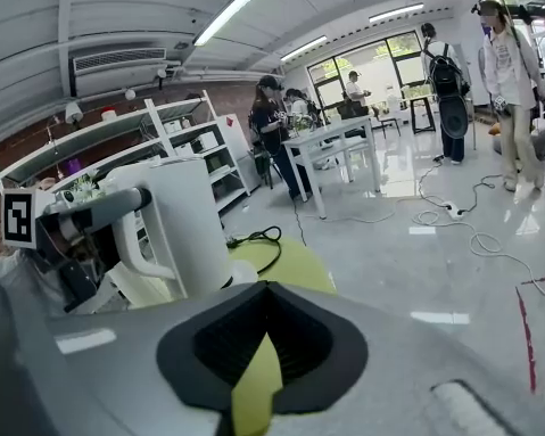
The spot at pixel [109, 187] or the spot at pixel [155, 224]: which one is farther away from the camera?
the spot at pixel [155, 224]
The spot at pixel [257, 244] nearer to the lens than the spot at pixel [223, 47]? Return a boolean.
true
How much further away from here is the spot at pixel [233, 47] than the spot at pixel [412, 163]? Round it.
21 in
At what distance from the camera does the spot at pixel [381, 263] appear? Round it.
38 in
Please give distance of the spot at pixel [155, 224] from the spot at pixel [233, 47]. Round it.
156 in
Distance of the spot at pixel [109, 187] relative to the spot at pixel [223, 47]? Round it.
151 in
